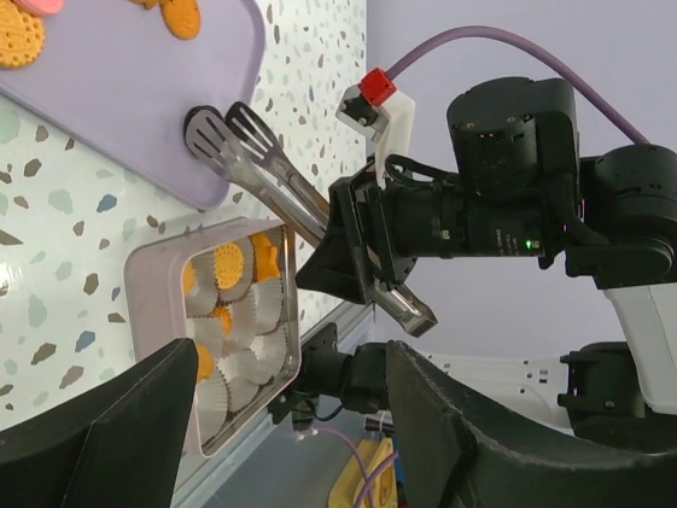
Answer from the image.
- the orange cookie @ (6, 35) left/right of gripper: left
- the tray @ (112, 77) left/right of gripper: left
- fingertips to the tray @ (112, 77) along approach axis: 24.9 cm
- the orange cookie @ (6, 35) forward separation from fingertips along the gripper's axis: 19.1 cm
